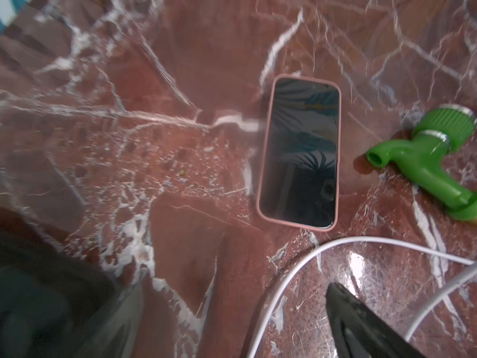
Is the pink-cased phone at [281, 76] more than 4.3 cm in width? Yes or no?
yes

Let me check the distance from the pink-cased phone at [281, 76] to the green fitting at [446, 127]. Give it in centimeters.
16 cm

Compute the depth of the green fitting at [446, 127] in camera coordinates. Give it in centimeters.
18 cm

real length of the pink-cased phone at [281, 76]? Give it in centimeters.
15 cm

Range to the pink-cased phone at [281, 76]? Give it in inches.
9 in

